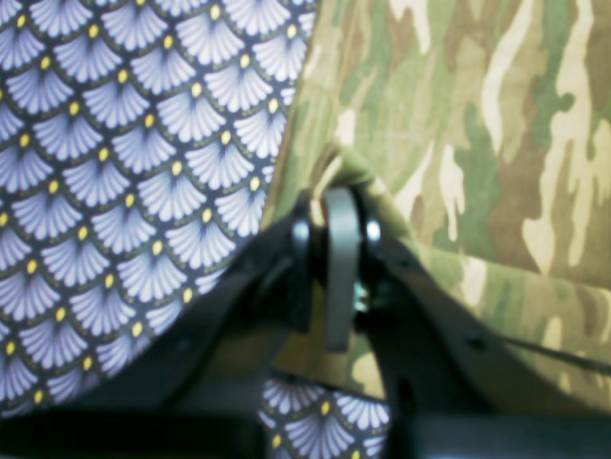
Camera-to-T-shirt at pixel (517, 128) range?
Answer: About 172 millimeters.
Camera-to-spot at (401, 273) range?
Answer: About 80 millimeters.
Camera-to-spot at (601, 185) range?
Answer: About 167 millimeters.
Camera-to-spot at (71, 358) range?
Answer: About 177 millimeters.
